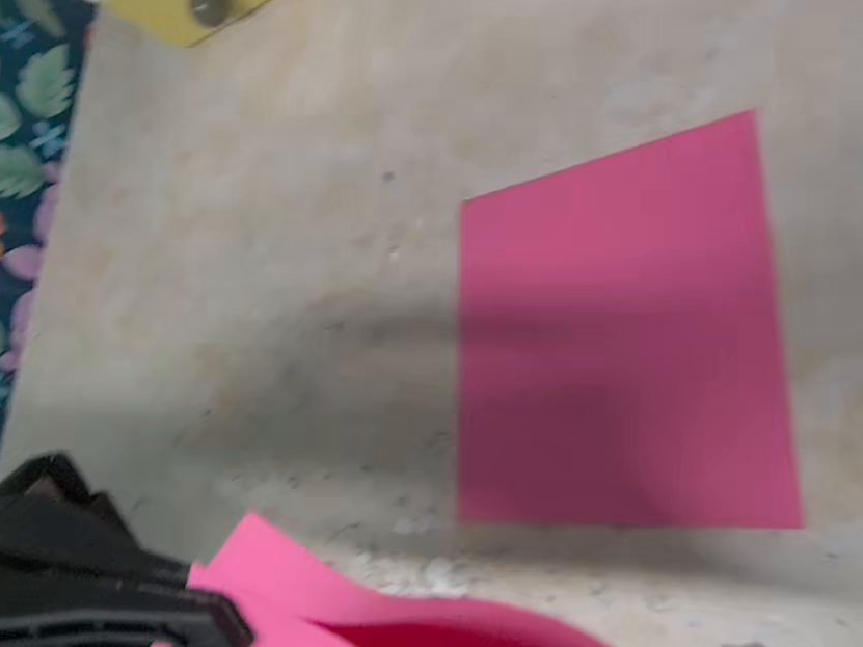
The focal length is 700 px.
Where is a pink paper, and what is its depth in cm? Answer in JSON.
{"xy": [624, 373], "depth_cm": 27.7}
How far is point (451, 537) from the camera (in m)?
0.313
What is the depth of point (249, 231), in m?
0.470
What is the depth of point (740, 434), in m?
0.244
